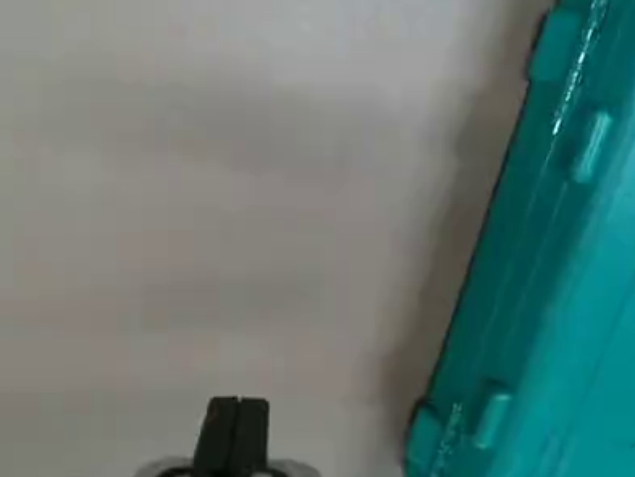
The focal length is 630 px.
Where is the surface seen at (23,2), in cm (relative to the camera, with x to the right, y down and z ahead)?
(-11.6, -9.3, 23.7)

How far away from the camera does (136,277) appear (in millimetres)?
298

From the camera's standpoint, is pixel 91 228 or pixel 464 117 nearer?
pixel 91 228

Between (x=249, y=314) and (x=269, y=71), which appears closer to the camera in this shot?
(x=269, y=71)

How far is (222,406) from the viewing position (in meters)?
0.144

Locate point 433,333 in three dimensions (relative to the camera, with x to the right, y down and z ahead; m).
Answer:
(0.072, 0.059, 0.397)

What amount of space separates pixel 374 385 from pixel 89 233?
7.86 inches

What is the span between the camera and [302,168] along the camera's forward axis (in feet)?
1.039

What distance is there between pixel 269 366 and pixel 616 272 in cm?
19.1

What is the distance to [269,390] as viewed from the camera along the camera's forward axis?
14.07 inches

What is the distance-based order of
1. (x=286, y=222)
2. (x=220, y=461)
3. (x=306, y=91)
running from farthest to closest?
(x=286, y=222) → (x=306, y=91) → (x=220, y=461)

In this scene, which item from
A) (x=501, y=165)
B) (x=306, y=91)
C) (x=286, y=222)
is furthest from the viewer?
(x=501, y=165)

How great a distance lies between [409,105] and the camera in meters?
0.330

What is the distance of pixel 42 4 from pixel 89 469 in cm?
23.2

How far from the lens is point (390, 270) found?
36.4 centimetres

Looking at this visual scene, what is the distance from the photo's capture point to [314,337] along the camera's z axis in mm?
357

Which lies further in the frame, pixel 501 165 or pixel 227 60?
pixel 501 165

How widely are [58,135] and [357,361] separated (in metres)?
0.214

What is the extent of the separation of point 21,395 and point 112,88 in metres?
0.154

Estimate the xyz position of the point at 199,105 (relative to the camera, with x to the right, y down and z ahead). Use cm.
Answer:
(-5.4, -6.1, 28.2)

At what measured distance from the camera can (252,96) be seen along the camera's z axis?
0.292 m

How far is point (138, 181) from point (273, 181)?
0.067 meters

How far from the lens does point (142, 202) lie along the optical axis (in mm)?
287
